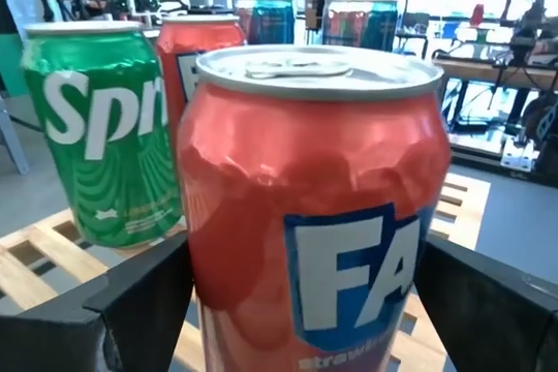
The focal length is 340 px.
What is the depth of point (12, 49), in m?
2.623
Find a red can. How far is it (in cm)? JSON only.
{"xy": [313, 146], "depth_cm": 6.5}
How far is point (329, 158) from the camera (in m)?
0.065
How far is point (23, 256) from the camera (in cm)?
20.0
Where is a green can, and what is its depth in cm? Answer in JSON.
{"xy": [90, 62], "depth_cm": 15.4}
